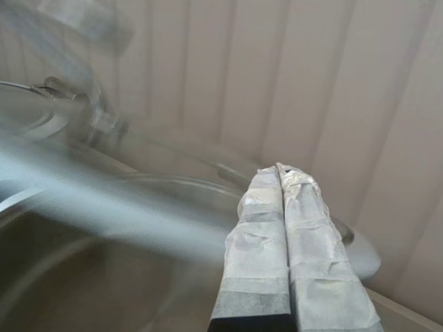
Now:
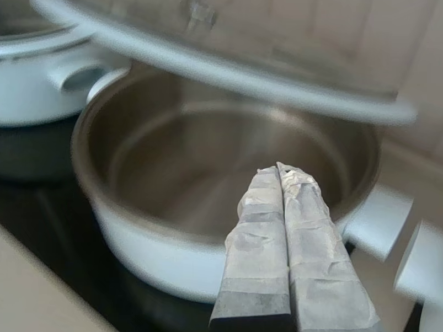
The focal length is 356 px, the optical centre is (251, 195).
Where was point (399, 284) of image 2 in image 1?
out of view
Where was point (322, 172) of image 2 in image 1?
hidden
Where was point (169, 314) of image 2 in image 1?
out of view
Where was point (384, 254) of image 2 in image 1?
out of view
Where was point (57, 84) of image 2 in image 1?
out of view
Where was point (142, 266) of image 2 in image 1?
out of view
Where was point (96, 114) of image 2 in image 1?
out of view
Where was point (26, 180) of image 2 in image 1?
out of view
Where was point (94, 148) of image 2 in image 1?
out of view
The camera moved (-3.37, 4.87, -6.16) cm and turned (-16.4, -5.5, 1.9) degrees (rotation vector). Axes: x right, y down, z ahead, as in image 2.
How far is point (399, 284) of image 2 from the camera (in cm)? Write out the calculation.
Match in image 1: out of view, so can't triangulate
Depth by eye ~ 29.8 cm
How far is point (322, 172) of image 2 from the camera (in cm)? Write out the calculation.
Match in image 1: hidden, so can't triangulate
Depth by eye ~ 46.1 cm
